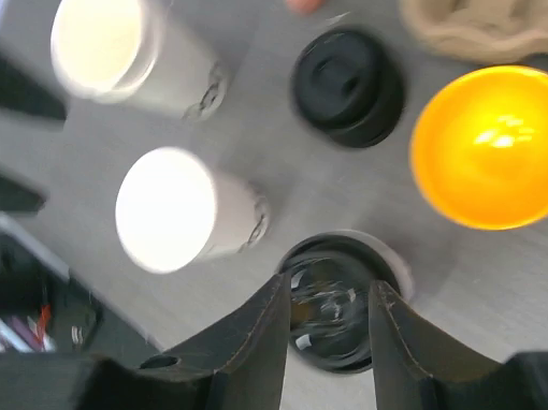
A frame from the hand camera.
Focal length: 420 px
Is the horizontal gap from the yellow bowl located at (502, 141) to the left edge bigger than half the image width?
a. no
b. yes
Answer:
b. yes
If you stood where the camera is, facing the same way, which way, left or right, would you turn your head to look straight at the cup?
a. right
b. left
Answer:
b. left
Measuring the gap starting at the cup and ending at the gripper, which direction would the ruler point, from the camera's view, left or right?
a. left
b. right
Answer:
b. right
If the camera pans left, will the yellow bowl located at (502, 141) drift toward the middle of the frame?
a. no
b. yes
Answer:
a. no
